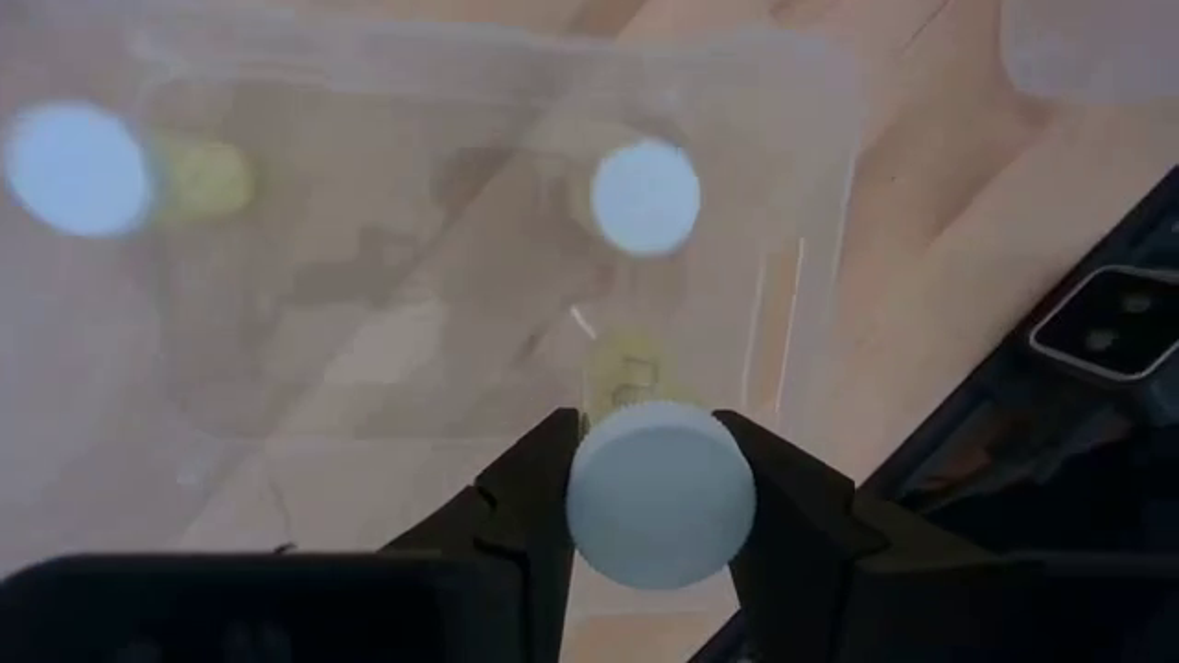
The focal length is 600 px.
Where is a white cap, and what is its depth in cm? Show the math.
Position in the image: (660, 498)
Edge pixels: (660, 402), (660, 588)
Size in the image = 588 - 402 = 186 px
True size: about 2.9 cm
Distance from the camera = focal length * true size / size in the image = 600 * 2.9 / 186 = 9.4 cm
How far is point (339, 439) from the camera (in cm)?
21.4
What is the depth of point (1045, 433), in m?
0.23
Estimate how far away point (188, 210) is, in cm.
18.6
